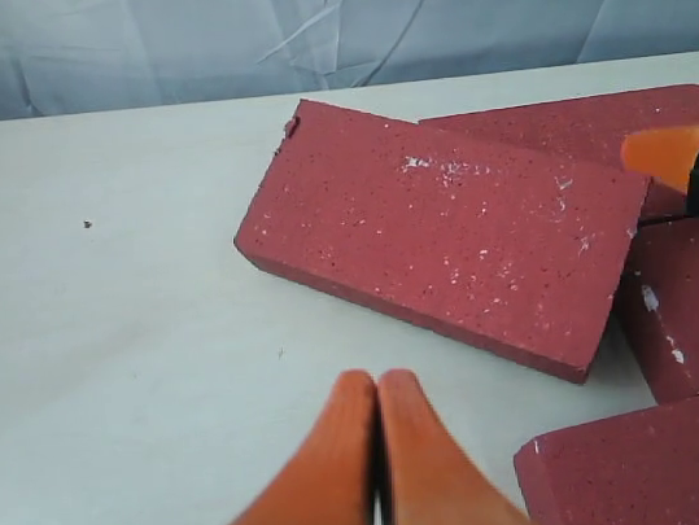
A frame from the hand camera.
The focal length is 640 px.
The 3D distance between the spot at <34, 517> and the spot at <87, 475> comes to 35 mm.
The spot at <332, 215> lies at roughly 419 mm from the camera.
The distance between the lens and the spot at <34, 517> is 384 mm.
